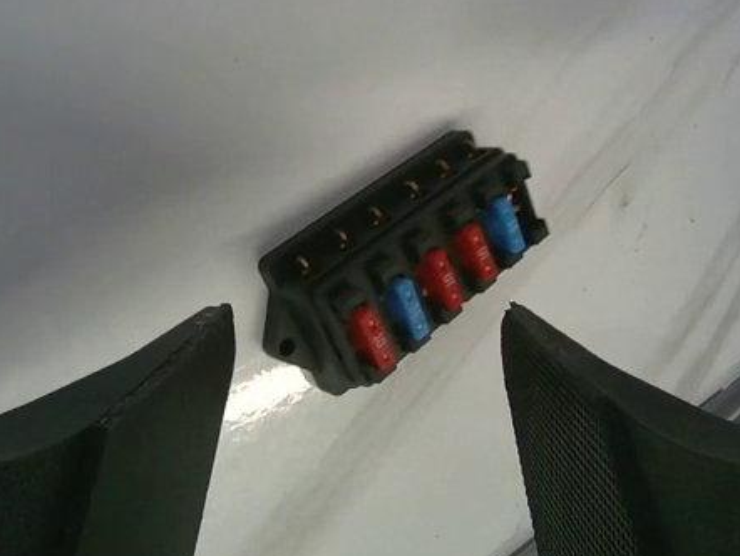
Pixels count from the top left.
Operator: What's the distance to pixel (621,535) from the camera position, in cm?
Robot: about 8.1 centimeters
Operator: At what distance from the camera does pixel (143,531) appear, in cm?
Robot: about 9.8 centimeters
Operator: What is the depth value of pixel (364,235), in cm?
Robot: about 20.0 centimeters
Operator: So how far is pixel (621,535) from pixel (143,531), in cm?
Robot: about 6.6 centimeters
